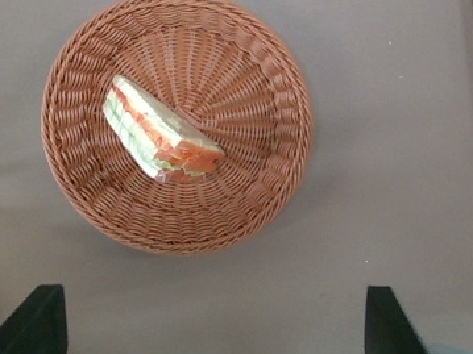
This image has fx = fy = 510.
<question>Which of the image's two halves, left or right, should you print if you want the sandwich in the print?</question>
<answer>Left</answer>
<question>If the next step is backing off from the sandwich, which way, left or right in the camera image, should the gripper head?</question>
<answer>Right</answer>
